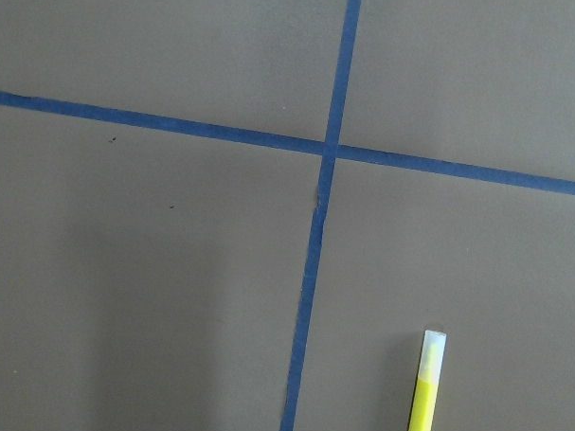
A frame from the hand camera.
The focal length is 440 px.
Please report the distance between the lens and the surface at <443, 314>. Use cm.
Roughly 33.3 centimeters

Estimate the distance that separates the surface at <111, 380> and the surface at <443, 314>. Use cm.
Roughly 25.5 centimeters

the surface at <141, 251> further than 80 centimeters from cam
Write 1 for yes and 0 for no.
0

What's the camera's distance to the surface at <467, 222>? Use cm.
Roughly 33.2 centimeters

Estimate the distance from the camera to the surface at <258, 110>. Use cm.
Roughly 32.6 centimeters

In the actual world, the surface at <141, 251> is how far from the surface at <467, 222>? Use cm.
Roughly 24.6 centimeters

Along the viewing direction, how far away is the surface at <111, 380>? Use cm.
Roughly 32.7 centimeters

